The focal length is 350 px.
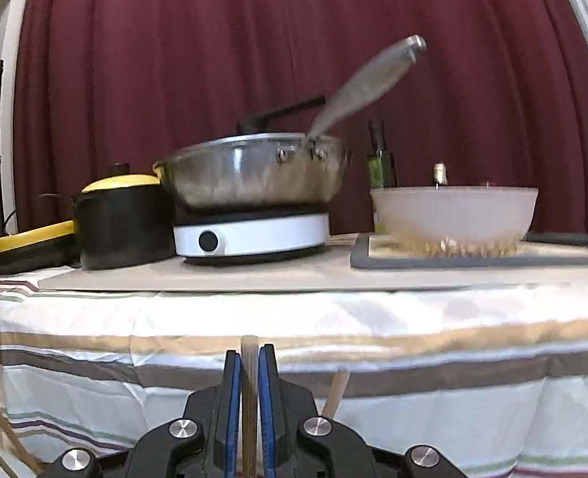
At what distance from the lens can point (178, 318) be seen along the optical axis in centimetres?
37.8

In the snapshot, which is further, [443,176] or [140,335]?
[443,176]

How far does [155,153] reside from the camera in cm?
93.1

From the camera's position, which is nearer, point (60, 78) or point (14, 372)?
point (14, 372)

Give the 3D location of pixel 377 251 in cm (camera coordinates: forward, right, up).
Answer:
(44.0, 10.8, -1.4)

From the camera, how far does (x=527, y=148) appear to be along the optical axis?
0.696 meters

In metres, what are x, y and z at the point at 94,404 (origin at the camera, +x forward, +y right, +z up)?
(0.384, -0.276, -0.228)

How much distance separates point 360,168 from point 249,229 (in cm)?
43.5

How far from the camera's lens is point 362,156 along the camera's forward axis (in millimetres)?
797

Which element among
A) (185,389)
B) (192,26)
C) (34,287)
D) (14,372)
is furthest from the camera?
(192,26)

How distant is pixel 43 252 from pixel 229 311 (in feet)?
1.661

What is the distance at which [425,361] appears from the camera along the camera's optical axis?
0.922ft

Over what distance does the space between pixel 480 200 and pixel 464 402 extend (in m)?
0.203

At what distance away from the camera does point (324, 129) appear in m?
0.381

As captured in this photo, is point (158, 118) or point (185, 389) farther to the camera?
point (158, 118)

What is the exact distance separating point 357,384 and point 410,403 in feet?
0.185

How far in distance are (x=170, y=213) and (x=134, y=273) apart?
0.548 ft

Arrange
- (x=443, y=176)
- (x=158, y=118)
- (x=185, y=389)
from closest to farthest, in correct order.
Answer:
(x=185, y=389) → (x=443, y=176) → (x=158, y=118)

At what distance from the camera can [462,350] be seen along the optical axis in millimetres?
275

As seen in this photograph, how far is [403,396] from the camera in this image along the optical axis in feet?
0.944

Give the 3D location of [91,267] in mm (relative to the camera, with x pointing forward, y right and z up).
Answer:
(583, -388, -49)

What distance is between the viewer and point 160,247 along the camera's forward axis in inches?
24.25

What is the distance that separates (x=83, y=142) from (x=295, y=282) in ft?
3.092
